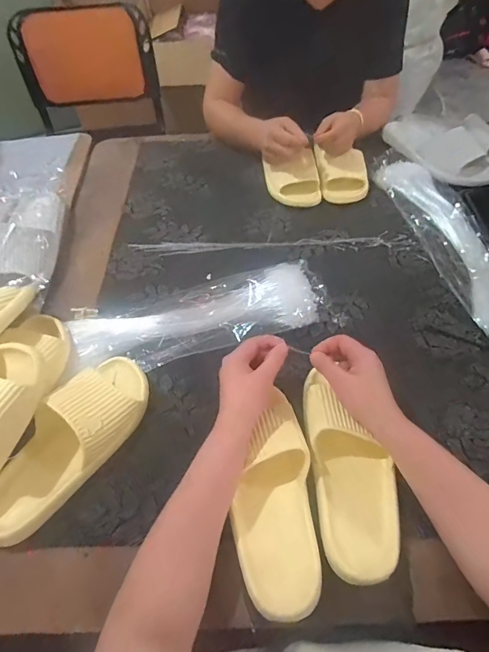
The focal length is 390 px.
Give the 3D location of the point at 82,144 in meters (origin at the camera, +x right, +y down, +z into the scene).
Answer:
(-0.392, -0.439, 0.932)

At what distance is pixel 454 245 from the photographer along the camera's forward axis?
0.690m

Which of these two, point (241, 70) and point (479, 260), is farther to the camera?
point (241, 70)

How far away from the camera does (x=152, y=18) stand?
6.854 feet

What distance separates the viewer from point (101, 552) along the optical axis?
1.421 ft

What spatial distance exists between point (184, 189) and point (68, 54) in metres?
0.996

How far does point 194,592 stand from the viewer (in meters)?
0.382

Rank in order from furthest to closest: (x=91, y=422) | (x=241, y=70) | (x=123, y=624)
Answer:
(x=241, y=70) > (x=91, y=422) > (x=123, y=624)

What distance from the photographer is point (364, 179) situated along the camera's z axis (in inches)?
31.14

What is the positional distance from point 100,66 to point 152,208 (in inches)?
39.53

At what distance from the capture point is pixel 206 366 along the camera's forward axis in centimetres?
56.1

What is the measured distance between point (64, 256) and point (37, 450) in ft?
1.184

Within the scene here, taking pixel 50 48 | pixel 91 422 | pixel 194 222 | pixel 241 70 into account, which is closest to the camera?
pixel 91 422

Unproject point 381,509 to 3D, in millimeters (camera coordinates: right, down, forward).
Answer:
(152, 204, 428)

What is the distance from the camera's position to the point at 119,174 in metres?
0.865

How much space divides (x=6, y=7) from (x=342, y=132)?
218.0 centimetres

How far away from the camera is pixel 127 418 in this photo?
19.51 inches

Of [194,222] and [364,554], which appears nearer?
[364,554]

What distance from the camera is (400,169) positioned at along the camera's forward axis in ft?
2.584

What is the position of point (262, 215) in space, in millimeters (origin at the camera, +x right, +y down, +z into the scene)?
(36, -224, 782)

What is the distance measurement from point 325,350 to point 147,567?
1.007ft

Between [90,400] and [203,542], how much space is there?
216mm

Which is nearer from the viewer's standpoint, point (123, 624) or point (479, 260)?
point (123, 624)
